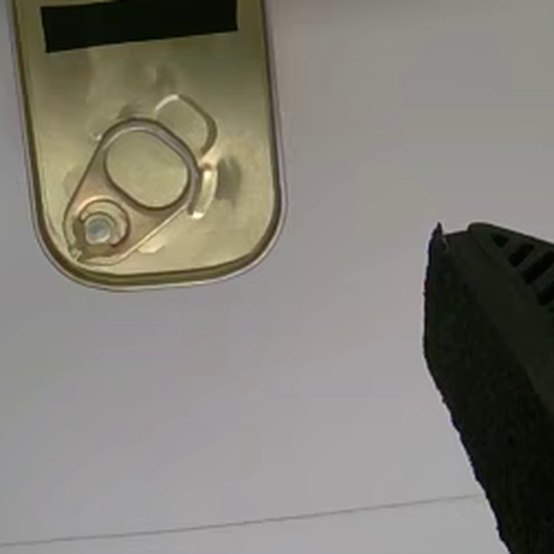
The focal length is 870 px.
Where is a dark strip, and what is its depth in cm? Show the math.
Pixel: (198, 12)
Edge pixels: (45, 29), (235, 7)
Size in the image = √((235 - 45)² + (29 - 7)²) = 191 px
True size ≈ 4.2 cm
Distance from the camera = focal length × true size / size in the image = 870 × 4.2 / 191 = 19.1 cm
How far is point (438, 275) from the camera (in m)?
0.113
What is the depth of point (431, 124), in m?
0.241
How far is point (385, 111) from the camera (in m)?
0.240
